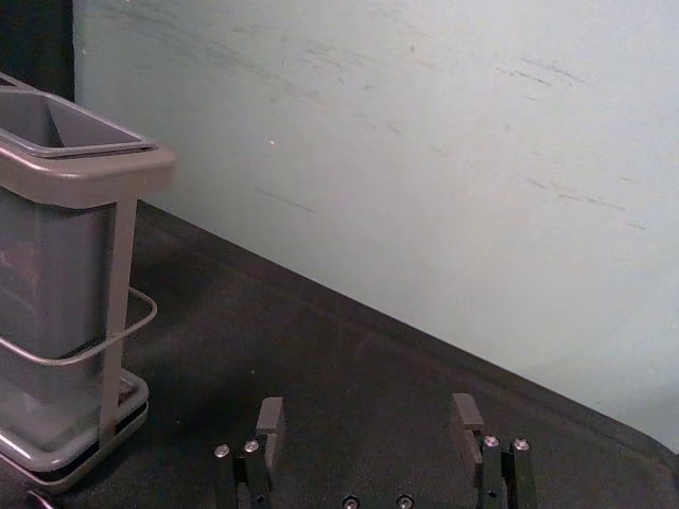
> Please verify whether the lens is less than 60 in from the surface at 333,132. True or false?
true
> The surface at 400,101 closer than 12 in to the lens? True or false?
false
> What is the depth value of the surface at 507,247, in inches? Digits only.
26.3
